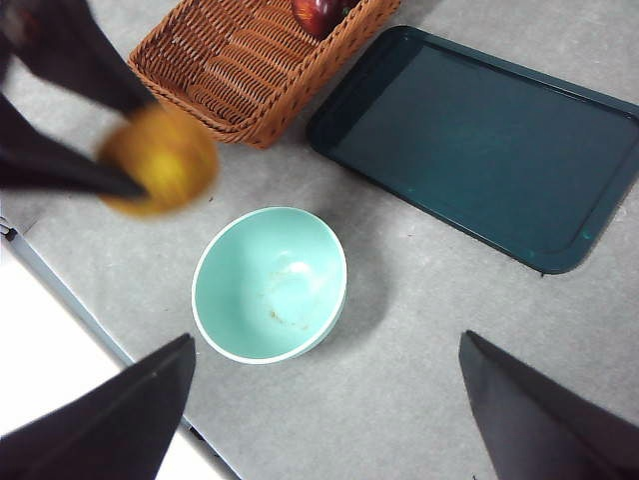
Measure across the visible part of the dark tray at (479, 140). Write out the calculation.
Real size ≈ 27.1 cm
Edge pixels: (355, 65), (618, 205)
Size in the image = √((618 − 355)² + (205 − 65)²) = 298 px
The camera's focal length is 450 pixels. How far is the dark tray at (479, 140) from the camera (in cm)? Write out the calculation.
Distance from the camera = focal length × real size ÷ size in the image = 450 × 27.1 ÷ 298 = 40.9 cm
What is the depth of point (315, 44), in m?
0.477
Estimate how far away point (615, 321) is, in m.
0.313
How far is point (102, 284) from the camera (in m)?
0.433
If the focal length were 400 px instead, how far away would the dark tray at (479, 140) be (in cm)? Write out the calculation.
Distance from the camera = focal length × real size ÷ size in the image = 400 × 27.1 ÷ 298 = 36.4 cm
